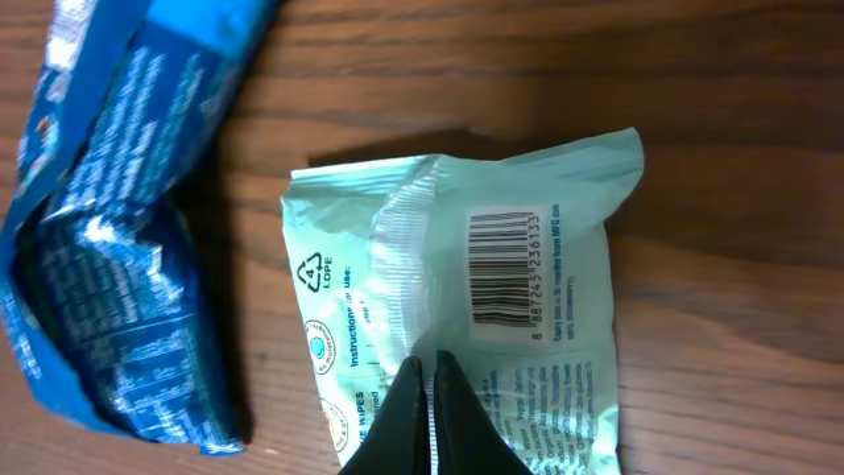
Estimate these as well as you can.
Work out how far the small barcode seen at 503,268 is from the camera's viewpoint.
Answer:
10.3 cm
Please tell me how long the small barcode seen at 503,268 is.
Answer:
2.7 cm
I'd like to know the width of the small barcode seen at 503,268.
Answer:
1.6 cm
